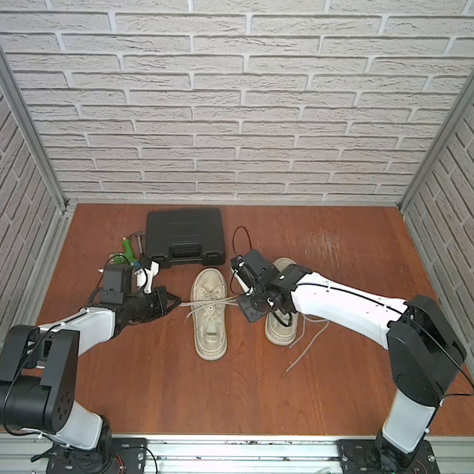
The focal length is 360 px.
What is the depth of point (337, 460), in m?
0.765
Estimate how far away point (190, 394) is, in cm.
84.2
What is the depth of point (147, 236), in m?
1.090
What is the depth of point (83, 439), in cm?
60.4
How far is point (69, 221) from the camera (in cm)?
118.9
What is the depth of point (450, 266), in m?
1.031
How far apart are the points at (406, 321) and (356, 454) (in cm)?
41.8
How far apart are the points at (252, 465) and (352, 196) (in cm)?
89.6
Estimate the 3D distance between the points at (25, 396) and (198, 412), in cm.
46.3
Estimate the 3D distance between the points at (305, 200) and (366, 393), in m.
0.655
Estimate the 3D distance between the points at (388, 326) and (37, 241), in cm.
101.5
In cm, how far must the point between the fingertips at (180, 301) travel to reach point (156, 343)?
12.3
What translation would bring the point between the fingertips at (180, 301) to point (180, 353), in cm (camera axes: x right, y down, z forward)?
0.2, 12.7, -1.6
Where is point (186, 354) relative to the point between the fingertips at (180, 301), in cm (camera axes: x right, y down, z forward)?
1.8, 12.8, -2.1
